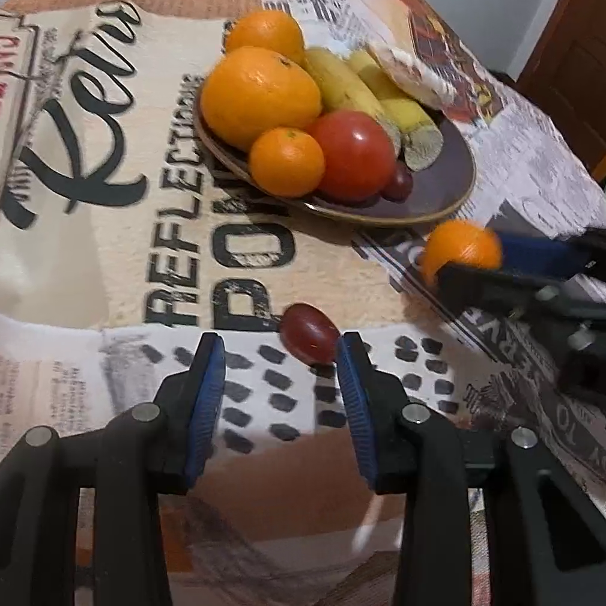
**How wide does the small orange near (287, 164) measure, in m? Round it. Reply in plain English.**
To fit around the small orange near (287, 164), the fingers should spread 0.03m.

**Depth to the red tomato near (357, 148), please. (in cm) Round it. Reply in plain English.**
The estimated depth of the red tomato near (357, 148) from the camera is 17cm.

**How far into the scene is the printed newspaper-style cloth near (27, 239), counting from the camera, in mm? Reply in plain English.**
The printed newspaper-style cloth near (27, 239) has a depth from the camera of 153mm.

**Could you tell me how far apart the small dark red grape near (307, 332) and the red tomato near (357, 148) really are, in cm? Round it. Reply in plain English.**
Measured in 3D, the distance from the small dark red grape near (307, 332) to the red tomato near (357, 148) is 9cm.

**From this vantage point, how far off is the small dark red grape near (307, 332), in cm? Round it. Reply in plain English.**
The z-distance from the camera to the small dark red grape near (307, 332) is 14cm.

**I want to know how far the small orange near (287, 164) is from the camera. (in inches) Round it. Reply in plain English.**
The small orange near (287, 164) lies at roughly 6in from the camera.

